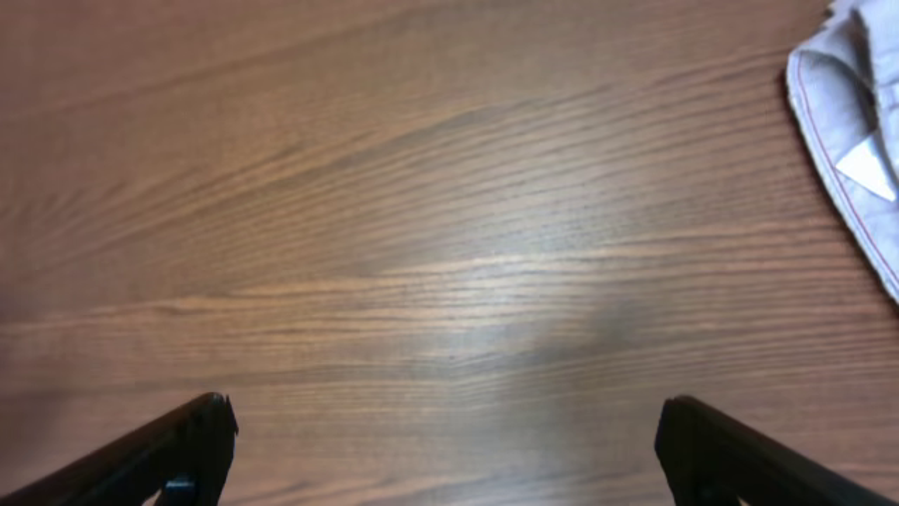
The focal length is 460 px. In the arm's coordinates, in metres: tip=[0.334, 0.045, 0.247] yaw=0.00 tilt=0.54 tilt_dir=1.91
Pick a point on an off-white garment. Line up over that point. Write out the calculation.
Off-white garment: pixel (844, 63)
Where the gripper would land: (512, 325)
Offset right in the picture ≈ 0.211 m
Offset up in the picture ≈ 0.171 m
Picture right, in the arm's axes = (cos(yaw), sin(yaw)) = (cos(0.00), sin(0.00)) = (1.000, 0.000)
Picture up, in the arm's axes = (-sin(yaw), cos(yaw)) = (0.000, 1.000)
Move = offset right * picture right + offset up * picture up = 0.211 * (1.000, 0.000) + 0.171 * (0.000, 1.000) = (0.211, 0.171) m
New position = tip + move = (0.334, 0.045) + (0.211, 0.171) = (0.545, 0.216) m
Length of the move = sqrt(0.211^2 + 0.171^2) = 0.272 m
Lined up already (within 0.02 m)? 0.272 >= 0.02, so no
